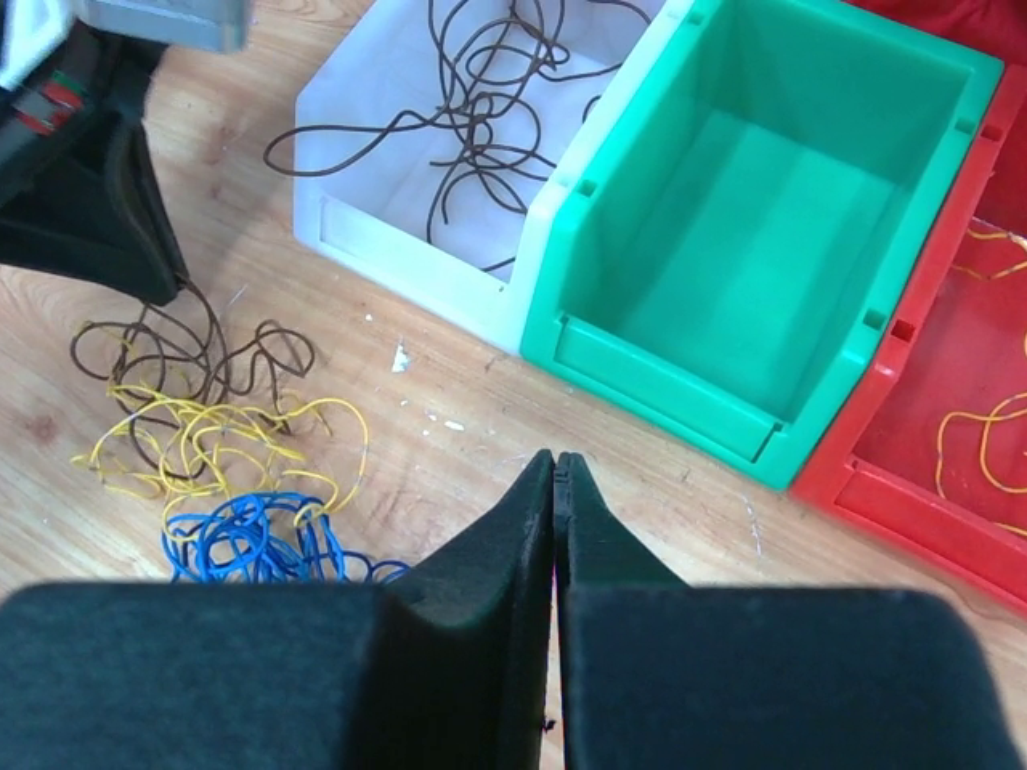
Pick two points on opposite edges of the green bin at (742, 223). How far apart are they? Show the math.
True size ≈ 11.9 cm
Opposite edges: (603, 143), (903, 282)
Size in pixels = √((903 - 603)² + (282 - 143)²) = 331 px
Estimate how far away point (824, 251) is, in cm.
32.7
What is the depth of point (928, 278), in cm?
23.7
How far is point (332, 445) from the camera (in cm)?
31.4
